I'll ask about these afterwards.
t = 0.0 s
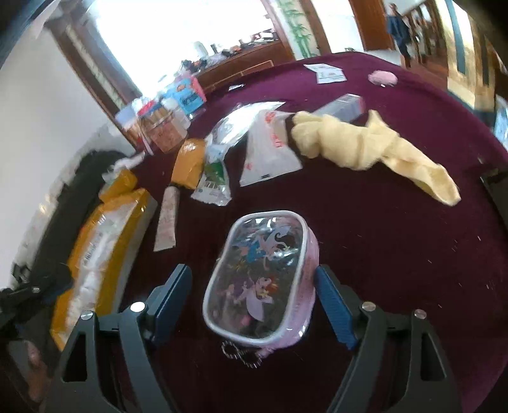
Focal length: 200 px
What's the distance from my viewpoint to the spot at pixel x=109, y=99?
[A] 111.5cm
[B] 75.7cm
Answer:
[A]
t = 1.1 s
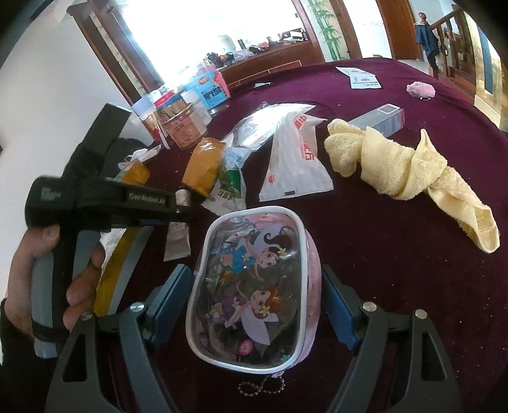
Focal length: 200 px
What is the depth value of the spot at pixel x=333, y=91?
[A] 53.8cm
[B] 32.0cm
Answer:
[B]
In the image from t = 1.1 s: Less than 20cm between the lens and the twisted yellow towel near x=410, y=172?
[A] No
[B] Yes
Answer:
[B]
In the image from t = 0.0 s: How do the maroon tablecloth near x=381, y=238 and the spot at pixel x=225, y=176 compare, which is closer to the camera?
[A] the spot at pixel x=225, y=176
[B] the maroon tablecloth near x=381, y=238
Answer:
[B]
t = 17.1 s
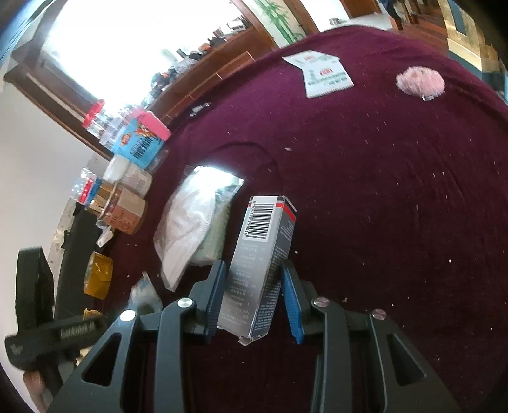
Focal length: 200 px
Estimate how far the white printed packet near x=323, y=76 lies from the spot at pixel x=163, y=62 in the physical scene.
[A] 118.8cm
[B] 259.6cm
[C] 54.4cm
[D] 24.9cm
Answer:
[A]
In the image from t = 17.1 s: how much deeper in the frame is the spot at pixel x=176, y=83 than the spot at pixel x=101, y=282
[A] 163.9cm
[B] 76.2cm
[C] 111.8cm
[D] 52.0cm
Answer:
[D]
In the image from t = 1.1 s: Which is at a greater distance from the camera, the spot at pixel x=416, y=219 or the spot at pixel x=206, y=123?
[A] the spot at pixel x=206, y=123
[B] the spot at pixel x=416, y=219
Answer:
[A]
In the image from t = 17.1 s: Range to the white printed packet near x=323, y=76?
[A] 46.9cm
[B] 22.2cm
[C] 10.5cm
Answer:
[B]
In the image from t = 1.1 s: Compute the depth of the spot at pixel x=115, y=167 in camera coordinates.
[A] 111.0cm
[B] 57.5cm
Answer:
[A]
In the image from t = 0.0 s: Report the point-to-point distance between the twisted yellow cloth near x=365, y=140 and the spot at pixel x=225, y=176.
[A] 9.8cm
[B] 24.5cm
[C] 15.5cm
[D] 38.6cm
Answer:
[C]
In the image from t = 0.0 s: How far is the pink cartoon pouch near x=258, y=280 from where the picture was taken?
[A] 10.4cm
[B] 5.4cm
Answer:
[A]
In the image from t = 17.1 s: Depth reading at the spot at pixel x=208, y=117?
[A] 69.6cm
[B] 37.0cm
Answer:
[B]
